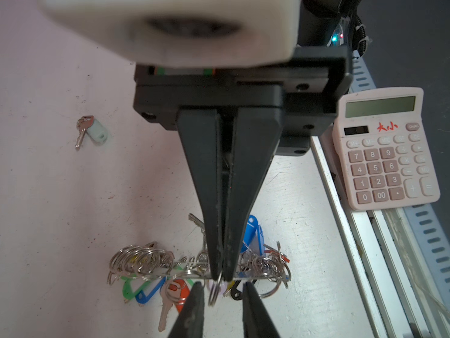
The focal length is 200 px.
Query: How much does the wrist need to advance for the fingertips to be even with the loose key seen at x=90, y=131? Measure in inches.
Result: 9.6 inches
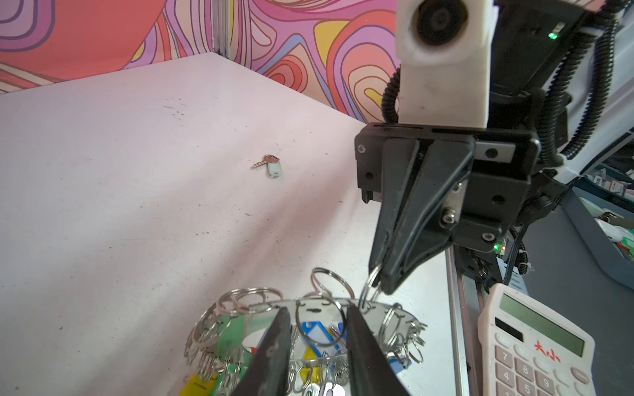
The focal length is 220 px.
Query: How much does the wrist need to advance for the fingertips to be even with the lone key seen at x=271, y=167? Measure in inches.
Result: 11.7 inches
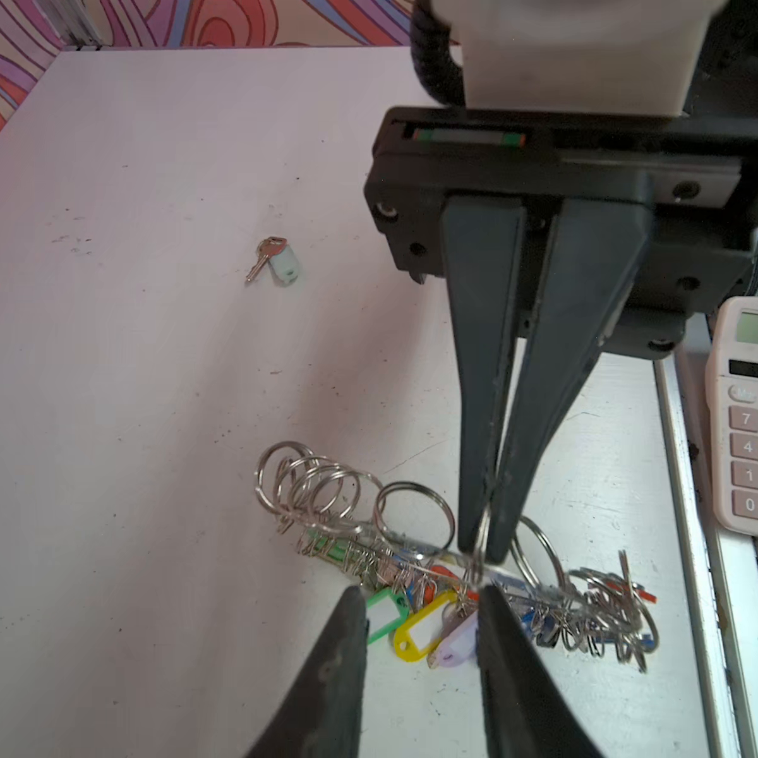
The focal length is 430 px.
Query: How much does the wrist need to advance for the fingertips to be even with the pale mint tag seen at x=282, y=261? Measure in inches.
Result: 12.7 inches
